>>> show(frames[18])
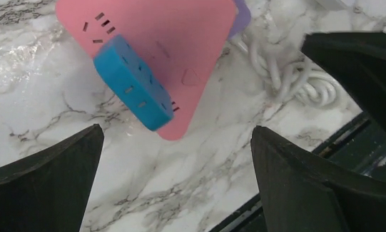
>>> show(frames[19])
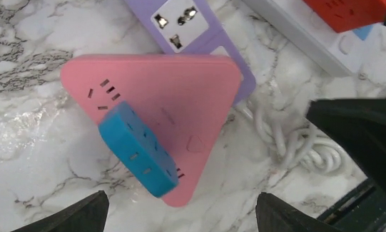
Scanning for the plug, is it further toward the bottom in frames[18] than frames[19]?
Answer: no
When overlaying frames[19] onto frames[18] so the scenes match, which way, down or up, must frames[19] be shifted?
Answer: up
